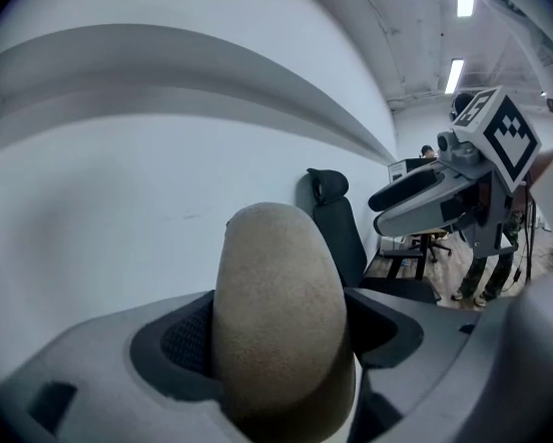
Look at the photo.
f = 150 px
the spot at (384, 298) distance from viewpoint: 6.7 centimetres
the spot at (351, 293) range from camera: 8.0 centimetres
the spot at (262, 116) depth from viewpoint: 51.3 centimetres
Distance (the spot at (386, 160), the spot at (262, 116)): 307.4 centimetres
